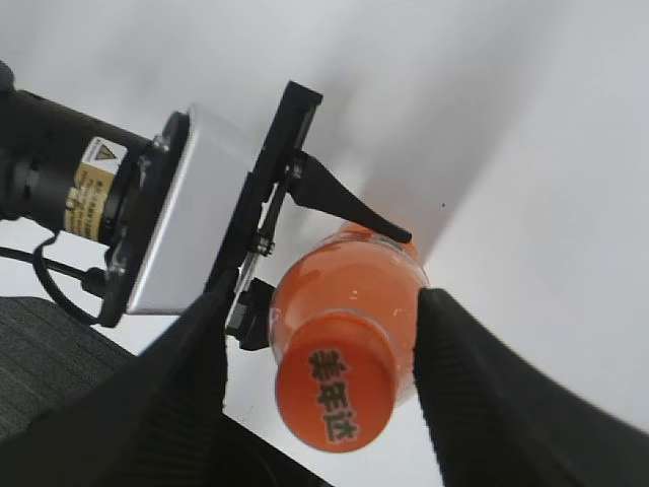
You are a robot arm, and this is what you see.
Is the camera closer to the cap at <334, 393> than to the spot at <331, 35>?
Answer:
yes
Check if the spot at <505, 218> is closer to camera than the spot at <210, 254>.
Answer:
no
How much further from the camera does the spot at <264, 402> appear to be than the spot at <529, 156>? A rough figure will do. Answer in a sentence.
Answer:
Relative to the spot at <529, 156>, the spot at <264, 402> is further back by 5 cm.
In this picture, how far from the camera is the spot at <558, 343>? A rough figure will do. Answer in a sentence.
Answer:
From where the picture was taken, the spot at <558, 343> is about 34 cm away.
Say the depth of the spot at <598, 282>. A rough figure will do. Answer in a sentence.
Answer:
From the look of it, the spot at <598, 282> is 33 cm from the camera.
